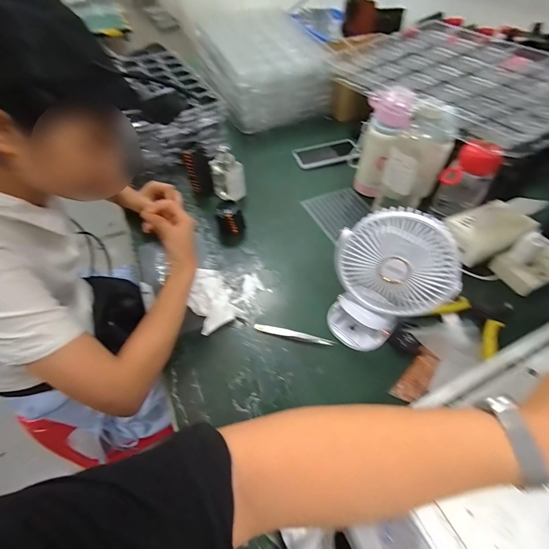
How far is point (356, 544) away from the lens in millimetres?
248

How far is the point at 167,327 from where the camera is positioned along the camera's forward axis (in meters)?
0.47

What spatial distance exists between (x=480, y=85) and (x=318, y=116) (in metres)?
0.52

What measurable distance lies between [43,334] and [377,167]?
25.29 inches

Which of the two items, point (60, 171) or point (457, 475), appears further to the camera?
point (60, 171)

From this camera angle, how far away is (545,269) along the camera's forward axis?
1.773ft

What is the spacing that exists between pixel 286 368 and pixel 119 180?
422mm

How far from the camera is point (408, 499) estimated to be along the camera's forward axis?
217 millimetres

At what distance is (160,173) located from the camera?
78.2 cm

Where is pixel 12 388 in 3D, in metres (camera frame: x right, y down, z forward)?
(-0.507, 0.220, 0.596)

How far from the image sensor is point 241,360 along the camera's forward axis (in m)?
0.47

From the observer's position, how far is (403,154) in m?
0.57

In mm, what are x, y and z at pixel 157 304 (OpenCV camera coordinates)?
(-182, 46, 481)

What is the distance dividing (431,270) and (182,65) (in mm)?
964

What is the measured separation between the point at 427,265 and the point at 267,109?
70.7cm

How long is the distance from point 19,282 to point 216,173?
1.520 ft

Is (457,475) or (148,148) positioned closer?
(457,475)

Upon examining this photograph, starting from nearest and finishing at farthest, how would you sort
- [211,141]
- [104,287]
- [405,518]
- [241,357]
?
[405,518] → [241,357] → [104,287] → [211,141]

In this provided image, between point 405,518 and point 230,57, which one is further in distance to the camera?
point 230,57

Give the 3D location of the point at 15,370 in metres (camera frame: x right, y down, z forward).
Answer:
(-0.473, 0.175, 0.563)

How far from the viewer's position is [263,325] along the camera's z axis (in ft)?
1.66

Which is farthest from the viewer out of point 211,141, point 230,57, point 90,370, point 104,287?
point 230,57

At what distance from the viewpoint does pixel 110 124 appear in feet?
1.37
